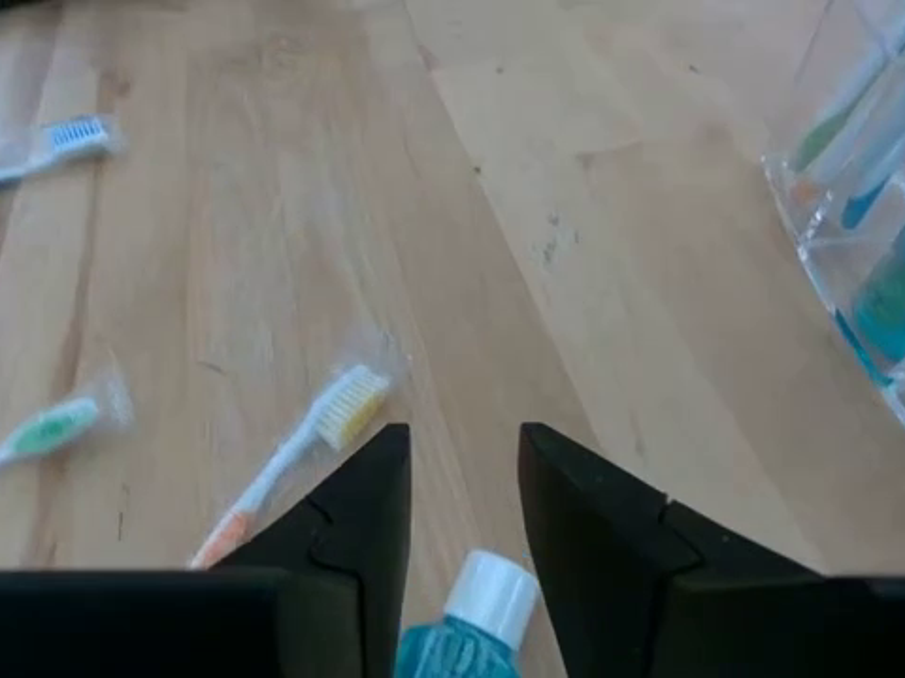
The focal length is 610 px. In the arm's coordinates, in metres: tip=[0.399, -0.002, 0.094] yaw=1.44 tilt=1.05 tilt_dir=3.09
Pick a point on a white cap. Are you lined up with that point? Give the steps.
White cap: at (496, 592)
Spot straight below the gripper: (479, 579)
Gap right in the picture: about 0.003 m
Gap up in the picture: about -0.004 m
Picture right, in the arm's axes = (cos(yaw), sin(yaw)) = (cos(1.44), sin(1.44)) = (0.130, 0.991)
Picture up, in the arm's axes = (-sin(yaw), cos(yaw)) = (-0.991, 0.130)
Move = gap right * picture right + gap up * picture up = 0.003 * (0.130, 0.991) + (-0.004) * (-0.991, 0.130) = (0.004, 0.002) m
New position = tip + move = (0.399, -0.002) + (0.004, 0.002) = (0.403, 0.000) m
Length of the move = sqrt(0.004^2 + 0.002^2) = 0.004 m
Lined up (within 0.02 m)? 0.004 < 0.02, so yes
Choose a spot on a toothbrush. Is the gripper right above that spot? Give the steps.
Toothbrush: at (345, 407)
Spot straight below the gripper: (479, 579)
Gap right in the picture: about -0.043 m
Gap up in the picture: about 0.064 m
Picture right, in the arm's axes = (cos(yaw), sin(yaw)) = (cos(1.44), sin(1.44)) = (0.130, 0.991)
Picture up, in the arm's axes = (-sin(yaw), cos(yaw)) = (-0.991, 0.130)
Move = gap right * picture right + gap up * picture up = -0.043 * (0.130, 0.991) + 0.064 * (-0.991, 0.130) = (-0.069, -0.034) m
New position = tip + move = (0.399, -0.002) + (-0.069, -0.034) = (0.330, -0.036) m
Length of the move = sqrt((-0.069)^2 + (-0.034)^2) = 0.077 m
Lined up (within 0.02 m)? 0.077 >= 0.02, so no
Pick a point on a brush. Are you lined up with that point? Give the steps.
Brush: at (55, 426)
Spot straight below the gripper: (479, 579)
Gap right in the picture: about -0.149 m
Gap up in the picture: about 0.060 m
Picture right, in the arm's axes = (cos(yaw), sin(yaw)) = (cos(1.44), sin(1.44)) = (0.130, 0.991)
Picture up, in the arm's axes = (-sin(yaw), cos(yaw)) = (-0.991, 0.130)
Move = gap right * picture right + gap up * picture up = -0.149 * (0.130, 0.991) + 0.060 * (-0.991, 0.130) = (-0.079, -0.140) m
New position = tip + move = (0.399, -0.002) + (-0.079, -0.140) = (0.320, -0.142) m
Length of the move = sqrt((-0.079)^2 + (-0.140)^2) = 0.161 m
Lined up (within 0.02 m)? 0.161 >= 0.02, so no
